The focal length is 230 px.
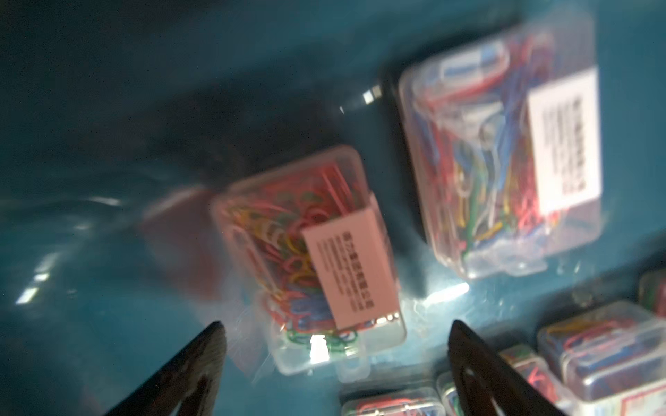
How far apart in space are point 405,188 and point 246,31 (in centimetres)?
7.8

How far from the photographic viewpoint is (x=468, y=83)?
0.072 m

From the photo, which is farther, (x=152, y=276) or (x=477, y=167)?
(x=152, y=276)

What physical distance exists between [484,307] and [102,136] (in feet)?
0.575

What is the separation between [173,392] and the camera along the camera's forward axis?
68 mm

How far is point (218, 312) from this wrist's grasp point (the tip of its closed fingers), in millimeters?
58

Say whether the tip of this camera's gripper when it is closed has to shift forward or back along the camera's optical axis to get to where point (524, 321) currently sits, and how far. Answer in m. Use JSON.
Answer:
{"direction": "forward", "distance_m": 0.023}

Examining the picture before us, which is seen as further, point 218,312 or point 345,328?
point 218,312

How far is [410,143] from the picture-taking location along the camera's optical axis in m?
0.087

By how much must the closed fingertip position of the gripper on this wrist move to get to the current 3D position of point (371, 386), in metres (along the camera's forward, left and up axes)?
(0.030, -0.018, -0.042)

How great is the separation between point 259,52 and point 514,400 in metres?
0.123

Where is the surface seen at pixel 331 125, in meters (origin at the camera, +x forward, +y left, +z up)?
(0.088, 0.002, 0.027)

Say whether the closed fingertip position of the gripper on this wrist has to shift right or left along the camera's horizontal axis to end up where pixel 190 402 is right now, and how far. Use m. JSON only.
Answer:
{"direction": "left", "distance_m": 0.050}

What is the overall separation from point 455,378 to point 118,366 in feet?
0.507

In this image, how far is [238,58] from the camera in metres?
0.079

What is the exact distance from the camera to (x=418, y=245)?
0.345ft

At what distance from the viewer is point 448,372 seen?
12.4cm

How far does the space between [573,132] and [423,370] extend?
0.119 metres

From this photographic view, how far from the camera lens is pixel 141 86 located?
0.080m

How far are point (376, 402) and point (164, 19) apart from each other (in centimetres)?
17.7

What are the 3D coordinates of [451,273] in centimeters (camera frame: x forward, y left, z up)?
(10.9, -5.4, -3.1)

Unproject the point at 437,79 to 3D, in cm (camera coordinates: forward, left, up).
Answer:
(7.3, -3.1, 3.6)

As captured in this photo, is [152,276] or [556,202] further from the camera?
[152,276]

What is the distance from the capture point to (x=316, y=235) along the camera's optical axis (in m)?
0.074

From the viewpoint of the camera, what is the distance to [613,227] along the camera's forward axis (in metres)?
0.106
